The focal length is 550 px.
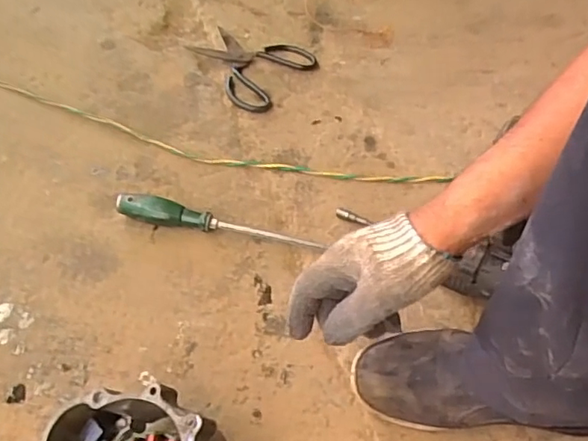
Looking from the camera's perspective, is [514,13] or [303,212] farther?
[514,13]

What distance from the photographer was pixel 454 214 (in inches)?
16.45

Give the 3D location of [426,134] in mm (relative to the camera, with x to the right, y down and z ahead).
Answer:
(192, -124, 790)

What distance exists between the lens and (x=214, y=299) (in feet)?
2.045

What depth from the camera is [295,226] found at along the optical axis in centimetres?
68.1

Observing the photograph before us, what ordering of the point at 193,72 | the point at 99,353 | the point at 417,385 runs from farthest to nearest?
the point at 193,72 → the point at 99,353 → the point at 417,385

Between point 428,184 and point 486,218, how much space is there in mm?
314

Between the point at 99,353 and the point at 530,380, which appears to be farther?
the point at 99,353

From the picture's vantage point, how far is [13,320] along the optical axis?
1.975 ft

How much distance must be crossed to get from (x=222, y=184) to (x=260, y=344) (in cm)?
22.4

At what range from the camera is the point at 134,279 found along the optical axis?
636mm

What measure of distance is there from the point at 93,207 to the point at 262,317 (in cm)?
26.3

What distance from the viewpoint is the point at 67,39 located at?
0.866 meters

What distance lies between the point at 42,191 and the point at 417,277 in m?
0.510

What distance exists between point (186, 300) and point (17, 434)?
0.207m

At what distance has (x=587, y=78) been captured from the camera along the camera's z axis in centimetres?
39.7

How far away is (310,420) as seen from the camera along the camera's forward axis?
0.543 m

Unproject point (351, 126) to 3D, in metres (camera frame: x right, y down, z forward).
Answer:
(0.084, -0.137, 0.795)

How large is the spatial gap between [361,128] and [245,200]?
0.703 feet

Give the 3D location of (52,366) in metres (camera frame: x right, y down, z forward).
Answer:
(-0.250, 0.152, 0.573)

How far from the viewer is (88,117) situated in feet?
2.527

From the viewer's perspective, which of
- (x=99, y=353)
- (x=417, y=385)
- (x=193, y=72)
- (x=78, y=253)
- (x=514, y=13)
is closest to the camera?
(x=417, y=385)
